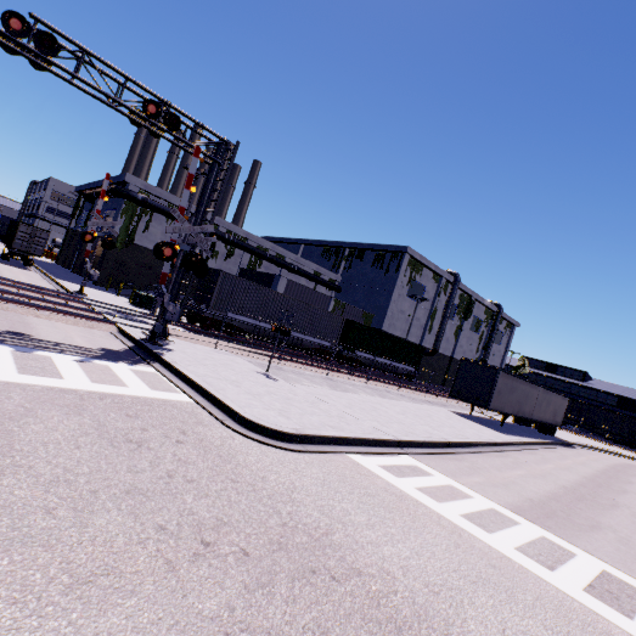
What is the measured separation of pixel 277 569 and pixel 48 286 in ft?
85.4

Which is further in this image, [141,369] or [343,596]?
[141,369]

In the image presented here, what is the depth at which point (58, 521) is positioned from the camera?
152 inches

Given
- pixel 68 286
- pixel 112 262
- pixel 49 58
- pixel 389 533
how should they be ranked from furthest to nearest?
pixel 112 262 → pixel 68 286 → pixel 49 58 → pixel 389 533

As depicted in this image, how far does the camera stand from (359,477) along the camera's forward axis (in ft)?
27.4

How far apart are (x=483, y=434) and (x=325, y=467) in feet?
47.9

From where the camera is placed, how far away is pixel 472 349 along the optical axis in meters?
68.2

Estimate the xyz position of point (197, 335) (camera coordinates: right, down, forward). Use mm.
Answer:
(-6707, 950, 21142)

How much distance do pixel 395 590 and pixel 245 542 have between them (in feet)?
6.23

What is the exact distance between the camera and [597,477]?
67.8 ft

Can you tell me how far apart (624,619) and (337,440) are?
18.8 ft

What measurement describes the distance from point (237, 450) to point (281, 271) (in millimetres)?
42456

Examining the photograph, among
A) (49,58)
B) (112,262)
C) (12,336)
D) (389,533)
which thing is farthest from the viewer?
(112,262)

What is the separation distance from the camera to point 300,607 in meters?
3.94

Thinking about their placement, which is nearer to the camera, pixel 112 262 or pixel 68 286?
pixel 68 286

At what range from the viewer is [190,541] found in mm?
4301

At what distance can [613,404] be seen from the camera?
2674 inches

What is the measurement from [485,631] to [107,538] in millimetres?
4330

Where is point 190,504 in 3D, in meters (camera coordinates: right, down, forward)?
(-1.68, 2.43, 5.04)

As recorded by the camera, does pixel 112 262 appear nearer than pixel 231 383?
No

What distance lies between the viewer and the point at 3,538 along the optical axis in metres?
3.39

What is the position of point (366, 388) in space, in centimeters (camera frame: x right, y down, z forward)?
(303, 452, 2531)

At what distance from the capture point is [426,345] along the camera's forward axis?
189 ft
